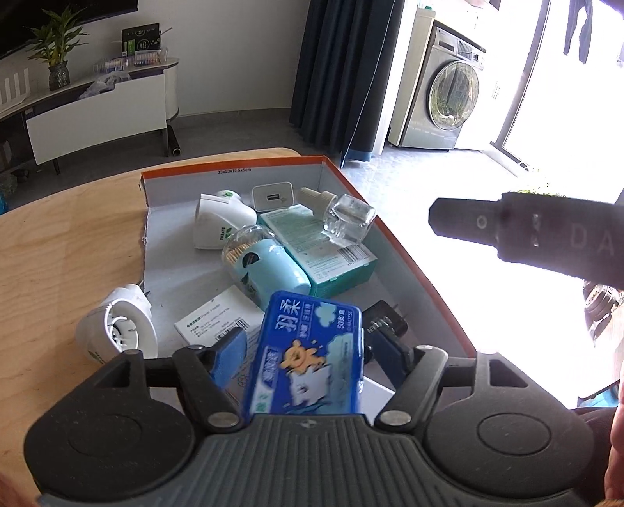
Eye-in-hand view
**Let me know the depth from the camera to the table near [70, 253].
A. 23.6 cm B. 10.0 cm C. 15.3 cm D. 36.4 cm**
A

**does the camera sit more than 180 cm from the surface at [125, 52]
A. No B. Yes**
A

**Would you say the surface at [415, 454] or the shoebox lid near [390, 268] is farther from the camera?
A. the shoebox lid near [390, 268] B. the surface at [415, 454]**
A

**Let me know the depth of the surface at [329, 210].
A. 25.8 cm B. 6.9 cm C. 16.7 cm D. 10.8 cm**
A

